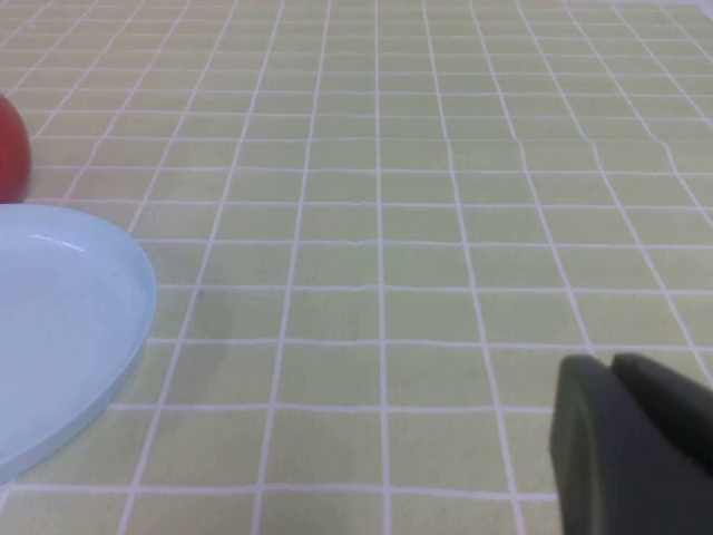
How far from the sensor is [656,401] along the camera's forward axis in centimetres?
9.8

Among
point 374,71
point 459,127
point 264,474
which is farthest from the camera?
point 374,71

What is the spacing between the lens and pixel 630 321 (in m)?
0.33

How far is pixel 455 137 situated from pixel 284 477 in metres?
0.28

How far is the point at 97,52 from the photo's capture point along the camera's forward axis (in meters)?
0.57

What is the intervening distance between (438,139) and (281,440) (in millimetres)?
262

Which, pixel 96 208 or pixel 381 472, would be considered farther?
pixel 96 208

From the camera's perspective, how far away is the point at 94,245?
0.36 m

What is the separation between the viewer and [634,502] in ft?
0.23

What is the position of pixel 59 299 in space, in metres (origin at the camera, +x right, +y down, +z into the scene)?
(-0.144, 0.008, 0.334)

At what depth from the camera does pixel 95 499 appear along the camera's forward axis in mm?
259

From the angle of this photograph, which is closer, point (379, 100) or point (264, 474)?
point (264, 474)

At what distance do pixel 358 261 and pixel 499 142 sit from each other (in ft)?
0.53

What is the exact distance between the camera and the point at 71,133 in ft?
1.54

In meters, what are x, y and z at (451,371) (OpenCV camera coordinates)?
(0.044, 0.041, 0.307)

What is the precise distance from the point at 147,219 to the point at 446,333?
189 millimetres

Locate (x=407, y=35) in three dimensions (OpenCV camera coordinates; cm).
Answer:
(4.6, -21.7, 59.8)

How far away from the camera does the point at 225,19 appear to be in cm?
62.4

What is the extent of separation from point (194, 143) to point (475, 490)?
1.003 ft

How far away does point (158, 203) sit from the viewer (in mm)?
406

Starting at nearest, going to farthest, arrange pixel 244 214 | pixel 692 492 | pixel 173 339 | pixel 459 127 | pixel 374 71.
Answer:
pixel 692 492
pixel 173 339
pixel 244 214
pixel 459 127
pixel 374 71

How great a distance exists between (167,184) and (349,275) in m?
0.14

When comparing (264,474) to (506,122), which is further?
(506,122)
